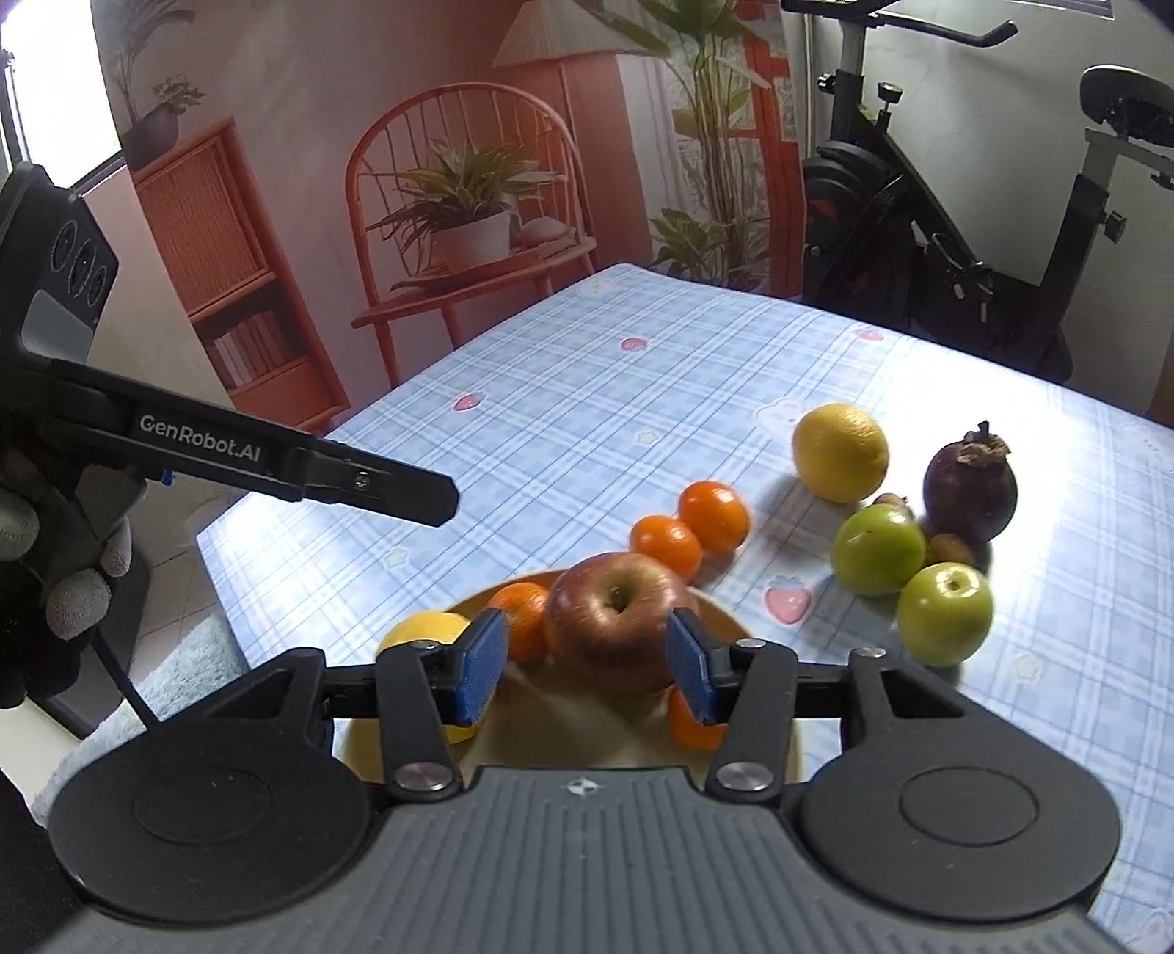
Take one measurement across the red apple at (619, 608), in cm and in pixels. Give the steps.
True span ≈ 5.6 cm
Endpoints: (593, 685), (639, 553)
Span in pixels = √((639 − 593)² + (685 − 553)²) = 140 px
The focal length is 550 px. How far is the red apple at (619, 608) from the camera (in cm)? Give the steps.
Distance from the camera = focal length × true span ÷ span in pixels = 550 × 5.6 ÷ 140 = 22.0 cm
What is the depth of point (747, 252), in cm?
104.2
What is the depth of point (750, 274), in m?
1.08
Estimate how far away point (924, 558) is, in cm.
22.3
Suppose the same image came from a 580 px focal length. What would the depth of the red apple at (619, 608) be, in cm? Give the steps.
Distance from the camera = focal length × true span ÷ span in pixels = 580 × 5.6 ÷ 140 = 23.2 cm
